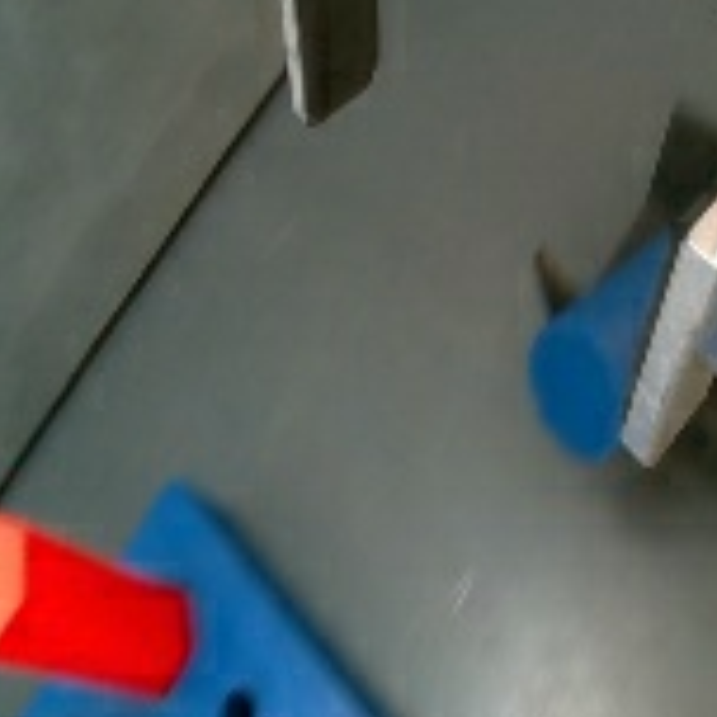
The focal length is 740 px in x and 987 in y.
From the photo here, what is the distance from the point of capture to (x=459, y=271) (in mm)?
415

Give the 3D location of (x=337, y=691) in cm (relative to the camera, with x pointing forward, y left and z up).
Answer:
(31.7, 0.9, -10.7)

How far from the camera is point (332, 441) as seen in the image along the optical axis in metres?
0.414

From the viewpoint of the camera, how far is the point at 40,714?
1.224ft

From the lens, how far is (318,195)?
0.472 metres

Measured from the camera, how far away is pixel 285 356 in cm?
44.4

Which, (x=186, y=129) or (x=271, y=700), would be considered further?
(x=186, y=129)

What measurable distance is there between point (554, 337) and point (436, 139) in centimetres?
22.0

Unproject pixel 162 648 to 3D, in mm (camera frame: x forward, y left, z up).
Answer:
(336, 86, -97)

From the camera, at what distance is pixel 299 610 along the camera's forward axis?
0.378 m

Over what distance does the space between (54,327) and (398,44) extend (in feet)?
0.856

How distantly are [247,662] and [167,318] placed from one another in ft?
0.684

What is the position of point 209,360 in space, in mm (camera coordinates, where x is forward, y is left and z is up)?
(465, 90, -1)

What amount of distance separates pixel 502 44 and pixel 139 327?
10.58 inches

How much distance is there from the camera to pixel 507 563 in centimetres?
35.4

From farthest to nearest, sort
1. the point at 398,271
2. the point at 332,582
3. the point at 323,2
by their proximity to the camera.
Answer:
the point at 398,271
the point at 332,582
the point at 323,2

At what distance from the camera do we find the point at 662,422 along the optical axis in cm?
12.0

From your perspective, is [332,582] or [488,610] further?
[332,582]

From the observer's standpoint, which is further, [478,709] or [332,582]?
[332,582]

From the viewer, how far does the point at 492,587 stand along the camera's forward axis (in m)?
0.354

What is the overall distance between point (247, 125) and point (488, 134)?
172 mm

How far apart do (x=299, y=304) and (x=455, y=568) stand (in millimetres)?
159

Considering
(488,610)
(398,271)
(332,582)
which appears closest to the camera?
(488,610)
